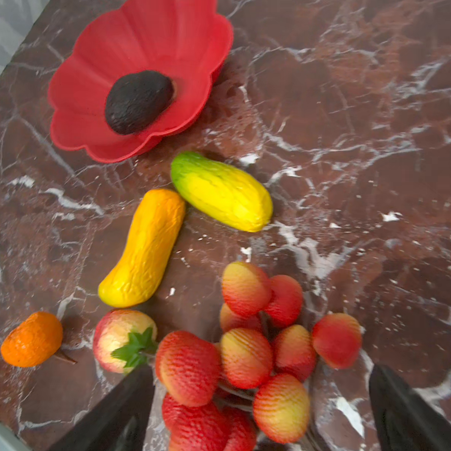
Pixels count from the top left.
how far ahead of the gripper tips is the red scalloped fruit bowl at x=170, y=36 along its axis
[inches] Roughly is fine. 15 inches
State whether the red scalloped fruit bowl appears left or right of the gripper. left
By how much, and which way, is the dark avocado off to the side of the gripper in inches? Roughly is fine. left by 5 inches
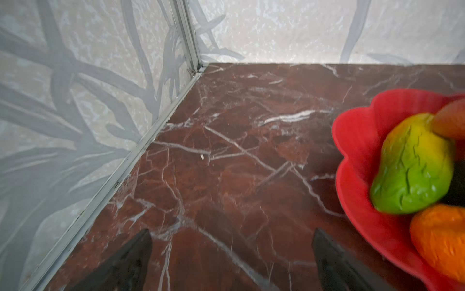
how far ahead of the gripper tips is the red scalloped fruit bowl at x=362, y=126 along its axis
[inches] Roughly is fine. 5 inches
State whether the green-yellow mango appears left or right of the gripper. right
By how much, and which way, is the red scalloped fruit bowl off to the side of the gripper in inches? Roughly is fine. right by 6 inches
